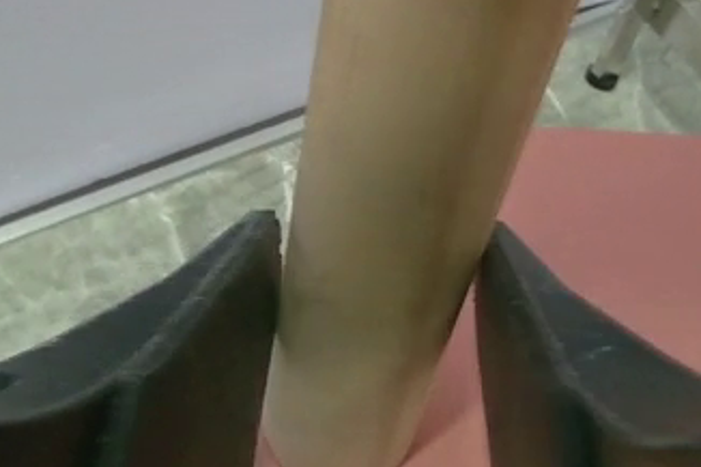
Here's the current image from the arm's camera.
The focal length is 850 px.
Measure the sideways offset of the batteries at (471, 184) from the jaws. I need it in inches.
No batteries visible
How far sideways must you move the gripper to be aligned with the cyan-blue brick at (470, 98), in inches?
Not in view
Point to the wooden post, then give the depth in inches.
(437, 41), 3.6 inches
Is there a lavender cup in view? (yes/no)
No
